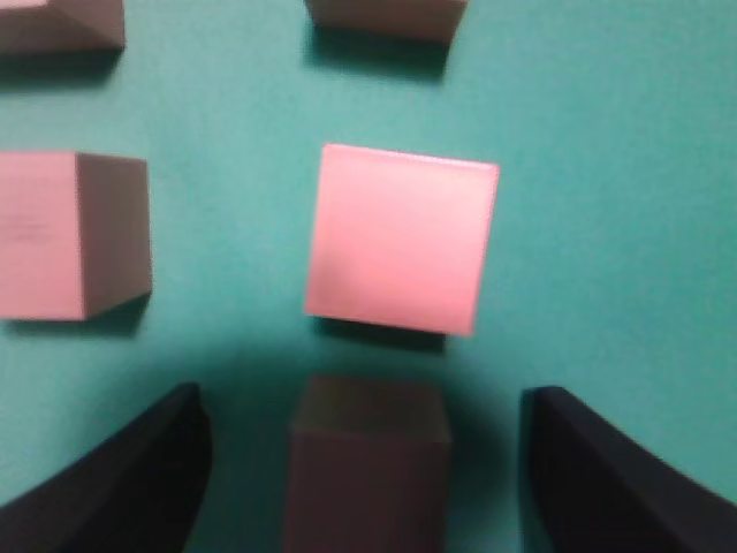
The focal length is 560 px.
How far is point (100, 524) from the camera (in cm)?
7.4
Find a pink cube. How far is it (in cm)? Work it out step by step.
Position in the image: (403, 219)
Edge pixels: (314, 229), (484, 251)
Apparent size = sqrt((484 - 314)**2 + (251 - 229)**2) = 171 px
Actual size ~ 3.0 cm
Depth = focal length * actual size / apparent size = 560 * 3.0 / 171 = 9.8 cm
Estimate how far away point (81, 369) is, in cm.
13.4
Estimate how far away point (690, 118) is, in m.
0.124
